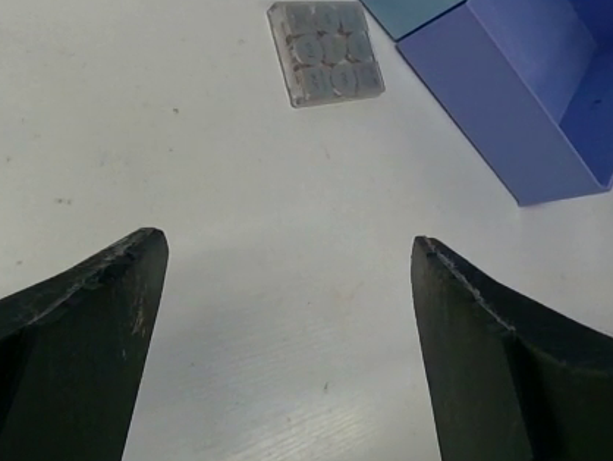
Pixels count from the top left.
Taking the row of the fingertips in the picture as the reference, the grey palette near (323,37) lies above it.
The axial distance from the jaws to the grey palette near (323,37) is 22.5 cm.
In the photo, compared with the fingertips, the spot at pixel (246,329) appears lower.
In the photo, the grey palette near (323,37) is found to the right of the gripper.
